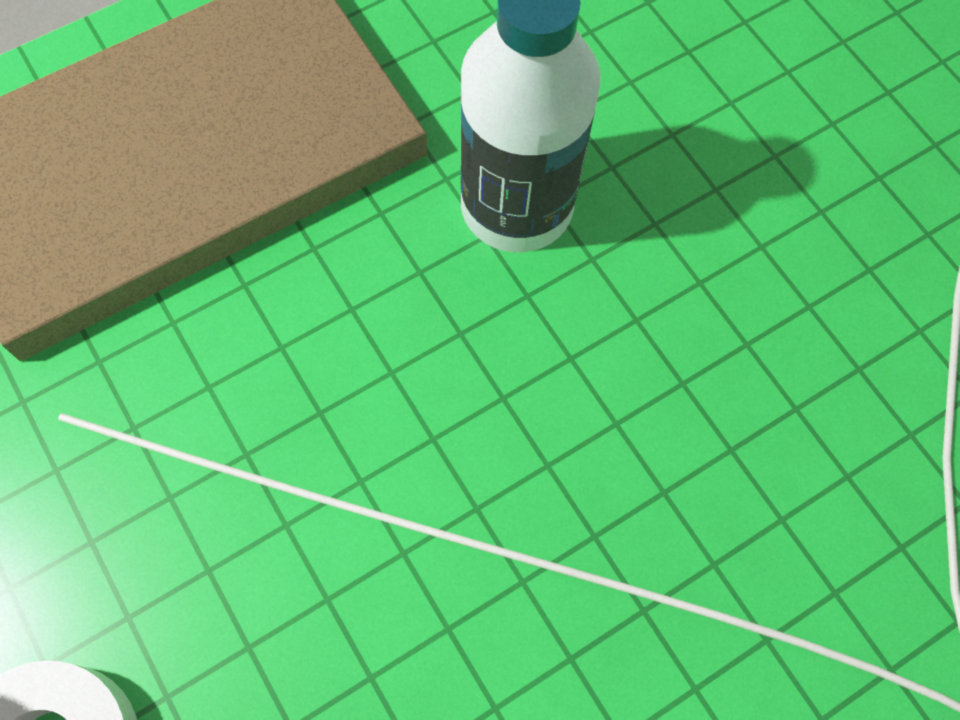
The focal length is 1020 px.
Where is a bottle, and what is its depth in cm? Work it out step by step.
Location: (526, 123)
Edge pixels: (461, 126), (591, 126)
Apparent size = 591 - 461 = 130 px
Real size ~ 5.3 cm
Distance from the camera = focal length * real size / apparent size = 1020 * 5.3 / 130 = 41.6 cm
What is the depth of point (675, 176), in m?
0.509
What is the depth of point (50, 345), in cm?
46.9
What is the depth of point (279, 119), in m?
0.491
